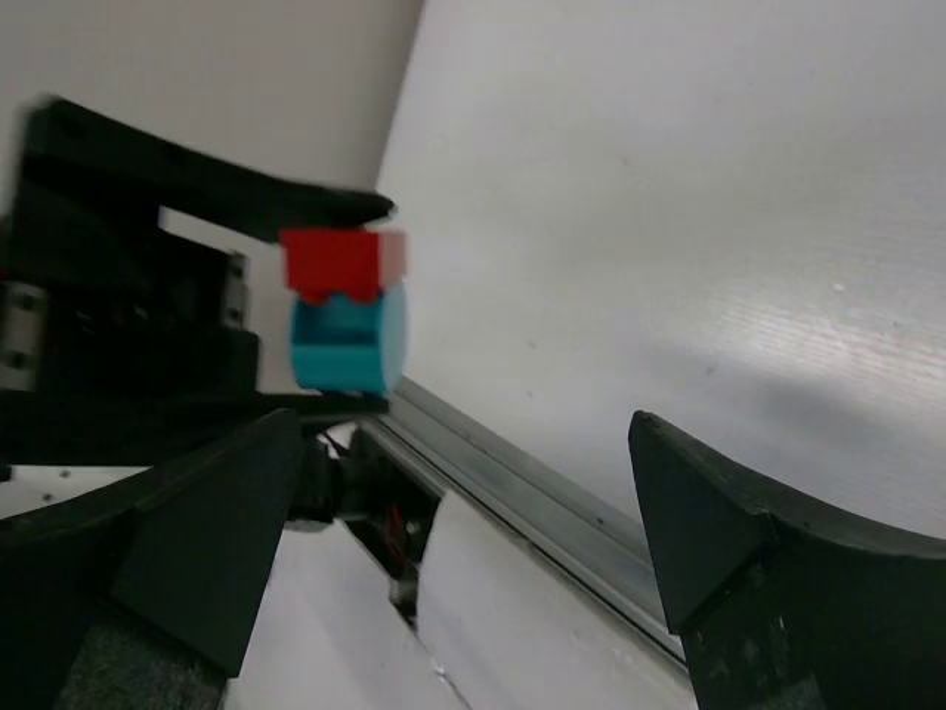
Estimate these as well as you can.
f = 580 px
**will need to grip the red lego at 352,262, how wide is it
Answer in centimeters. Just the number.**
2.1

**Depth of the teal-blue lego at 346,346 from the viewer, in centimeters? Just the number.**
19.7

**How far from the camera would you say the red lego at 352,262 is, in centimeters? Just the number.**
19.1

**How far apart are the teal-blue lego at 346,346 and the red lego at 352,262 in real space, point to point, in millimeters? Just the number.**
29

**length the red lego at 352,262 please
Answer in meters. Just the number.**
0.040

